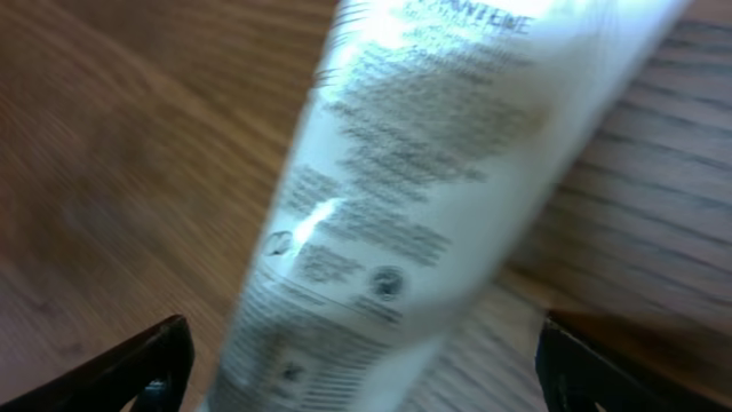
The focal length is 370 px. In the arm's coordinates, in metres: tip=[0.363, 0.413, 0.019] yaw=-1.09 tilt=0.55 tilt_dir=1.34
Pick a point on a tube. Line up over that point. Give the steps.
Tube: pixel (469, 86)
Where the gripper would land: (361, 340)
Gap right in the image ≈ 0.025 m
Gap up in the image ≈ 0.061 m
Image right, in the arm's axes = (cos(yaw), sin(yaw)) = (cos(-1.09), sin(-1.09)) = (0.462, -0.887)
Image up, in the arm's axes = (-sin(yaw), cos(yaw)) = (0.887, 0.462)
Move = gap right × image right + gap up × image up = 0.025 × (0.462, -0.887) + 0.061 × (0.887, 0.462) = (0.066, 0.006) m
New position = tip + move = (0.363, 0.413) + (0.066, 0.006) = (0.429, 0.419) m
Length of the move = √(0.066² + 0.006²) = 0.066 m
Lined up to begin with (within 0.02 m)? 0.066 ≥ 0.02, so no
